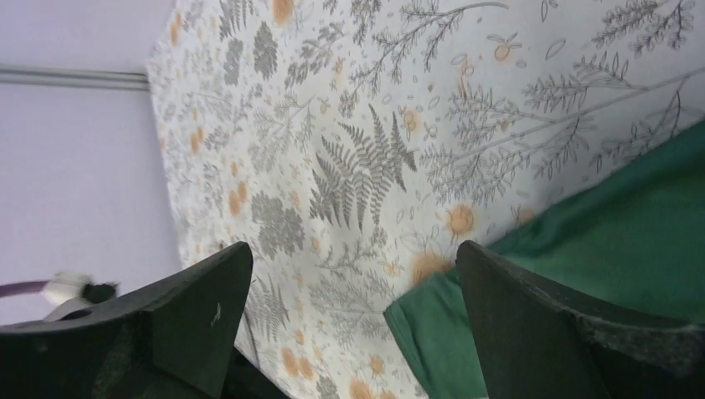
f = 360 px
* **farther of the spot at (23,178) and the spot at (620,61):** the spot at (23,178)
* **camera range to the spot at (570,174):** 188 millimetres
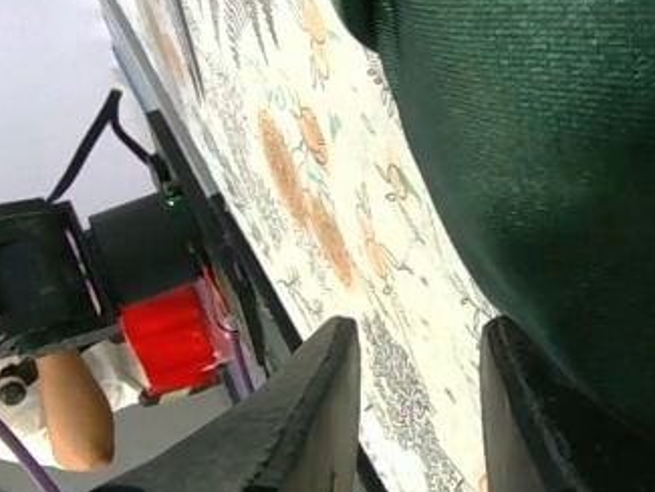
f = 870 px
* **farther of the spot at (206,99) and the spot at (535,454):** the spot at (206,99)
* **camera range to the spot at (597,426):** 91 millimetres
